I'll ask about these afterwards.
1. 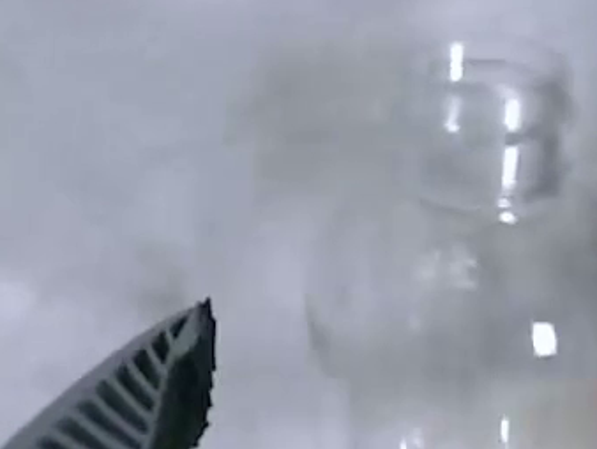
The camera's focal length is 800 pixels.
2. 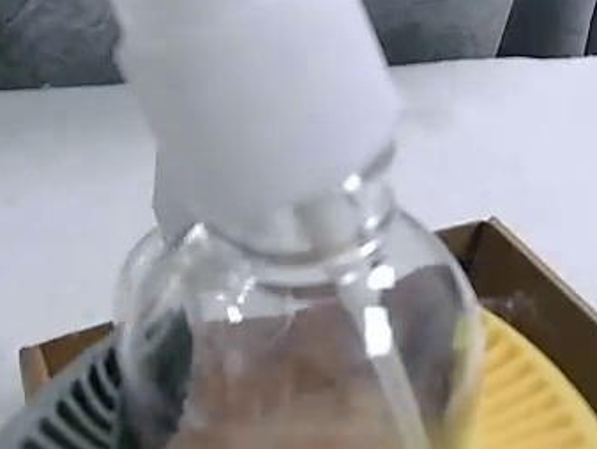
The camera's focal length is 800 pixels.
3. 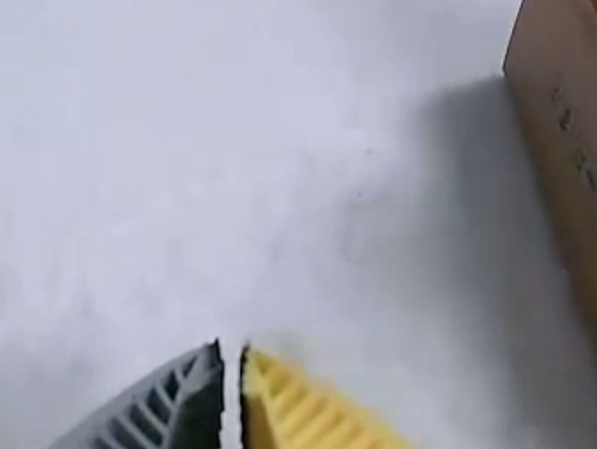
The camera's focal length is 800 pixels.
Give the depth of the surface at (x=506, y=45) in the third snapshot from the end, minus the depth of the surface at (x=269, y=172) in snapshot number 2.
27 millimeters.

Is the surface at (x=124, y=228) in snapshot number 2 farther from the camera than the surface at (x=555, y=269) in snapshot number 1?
Yes.

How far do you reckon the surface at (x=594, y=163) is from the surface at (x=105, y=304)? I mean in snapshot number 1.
77 millimeters.

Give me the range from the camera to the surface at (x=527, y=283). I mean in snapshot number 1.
125 millimeters.

